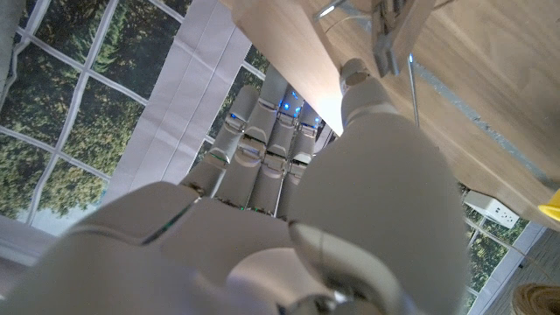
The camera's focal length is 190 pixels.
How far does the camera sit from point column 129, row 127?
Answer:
47.9 centimeters
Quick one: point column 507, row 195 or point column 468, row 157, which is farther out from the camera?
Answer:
point column 507, row 195
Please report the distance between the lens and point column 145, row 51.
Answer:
45.1 centimeters
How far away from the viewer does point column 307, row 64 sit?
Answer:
9.9 centimeters
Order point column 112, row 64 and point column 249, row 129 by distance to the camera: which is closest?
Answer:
point column 249, row 129
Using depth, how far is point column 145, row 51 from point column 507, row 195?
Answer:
99.4 centimeters
